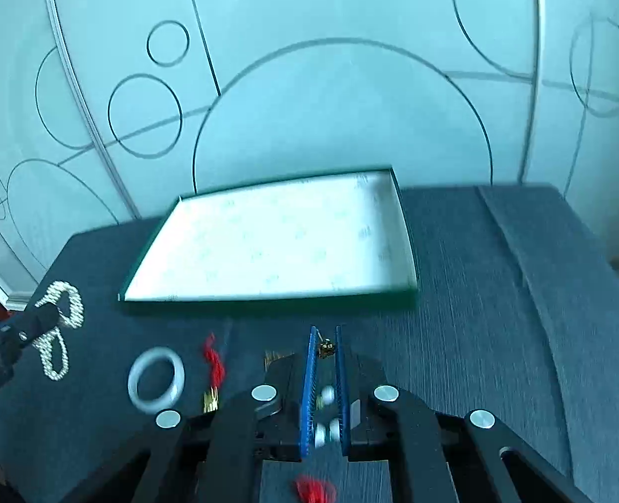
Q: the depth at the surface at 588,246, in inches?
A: 10.7 in
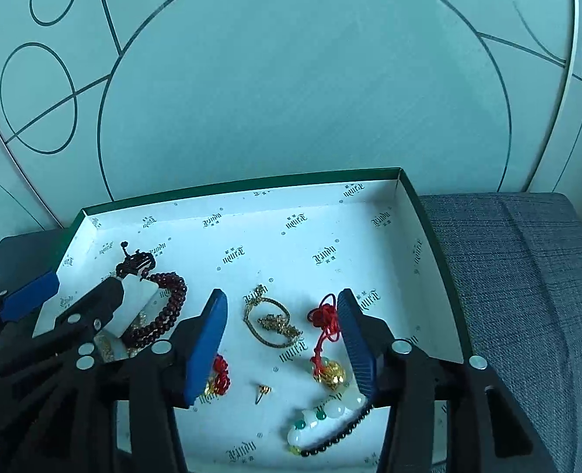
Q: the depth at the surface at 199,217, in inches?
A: 9.6 in
